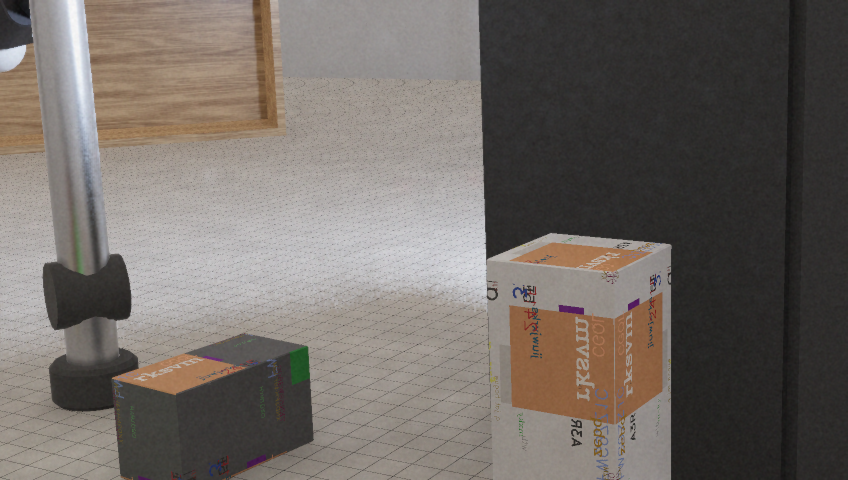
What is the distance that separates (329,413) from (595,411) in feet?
1.373

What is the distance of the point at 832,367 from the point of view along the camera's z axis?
0.751 m

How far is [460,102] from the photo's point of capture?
3.209 meters

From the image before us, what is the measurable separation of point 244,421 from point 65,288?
22.3 cm

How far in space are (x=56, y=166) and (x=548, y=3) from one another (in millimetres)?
424

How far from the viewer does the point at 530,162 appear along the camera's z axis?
3.113 feet

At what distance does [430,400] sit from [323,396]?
0.298ft

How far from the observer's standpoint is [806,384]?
2.439 feet

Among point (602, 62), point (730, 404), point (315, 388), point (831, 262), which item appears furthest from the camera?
point (315, 388)

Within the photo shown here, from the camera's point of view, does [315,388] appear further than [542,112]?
Yes

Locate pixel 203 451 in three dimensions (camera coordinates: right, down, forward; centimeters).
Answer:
(-15.1, 14.5, 91.1)

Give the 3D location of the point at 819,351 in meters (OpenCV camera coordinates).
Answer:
(0.222, 0.062, 0.744)

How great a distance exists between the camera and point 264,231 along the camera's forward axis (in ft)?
5.836

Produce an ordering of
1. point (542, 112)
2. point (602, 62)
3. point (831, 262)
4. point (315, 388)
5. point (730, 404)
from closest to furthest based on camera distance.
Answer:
point (831, 262) < point (730, 404) < point (602, 62) < point (542, 112) < point (315, 388)

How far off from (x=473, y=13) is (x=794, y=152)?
304.3 centimetres

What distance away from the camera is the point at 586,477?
27.09 inches

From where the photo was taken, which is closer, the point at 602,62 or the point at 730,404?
the point at 730,404

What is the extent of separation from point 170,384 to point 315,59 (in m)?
3.183

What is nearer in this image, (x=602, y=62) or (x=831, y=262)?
(x=831, y=262)

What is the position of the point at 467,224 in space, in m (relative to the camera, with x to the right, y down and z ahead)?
(0.058, -0.021, 1.772)

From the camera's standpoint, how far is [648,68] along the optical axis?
0.815 m

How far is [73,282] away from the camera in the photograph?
3.510 ft

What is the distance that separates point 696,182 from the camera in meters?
0.789
